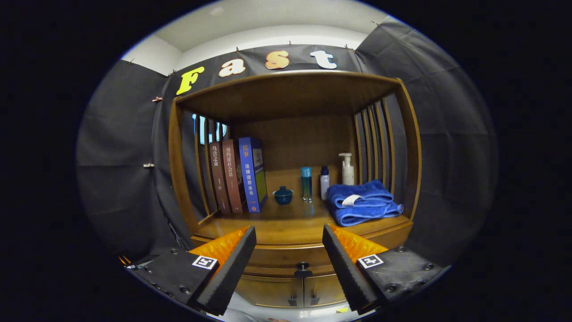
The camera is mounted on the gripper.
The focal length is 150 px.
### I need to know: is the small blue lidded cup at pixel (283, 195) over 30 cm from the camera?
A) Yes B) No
A

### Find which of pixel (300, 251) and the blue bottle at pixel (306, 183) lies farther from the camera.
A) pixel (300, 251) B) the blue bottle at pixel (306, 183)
B

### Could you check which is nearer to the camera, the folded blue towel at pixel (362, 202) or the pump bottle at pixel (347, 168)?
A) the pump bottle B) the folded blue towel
B

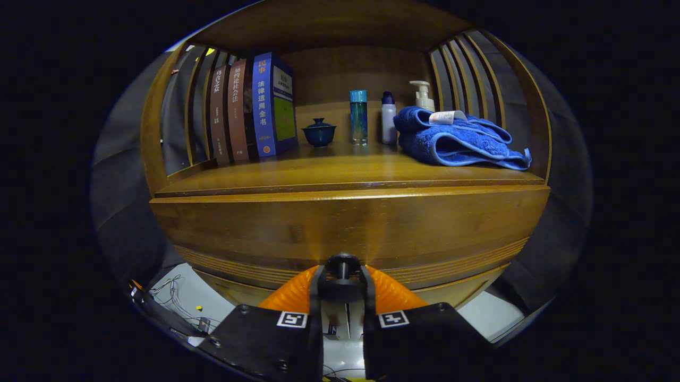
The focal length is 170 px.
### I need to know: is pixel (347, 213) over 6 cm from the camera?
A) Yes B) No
A

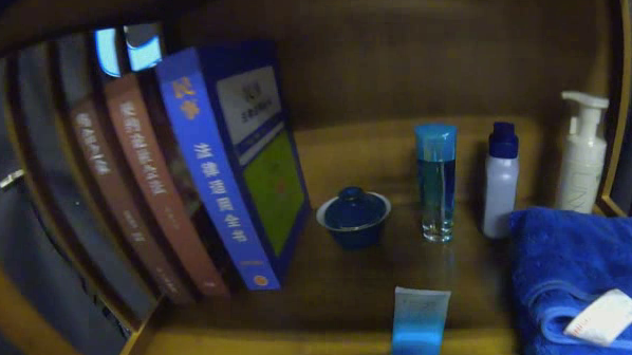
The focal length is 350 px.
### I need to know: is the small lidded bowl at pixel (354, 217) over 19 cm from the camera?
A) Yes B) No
A

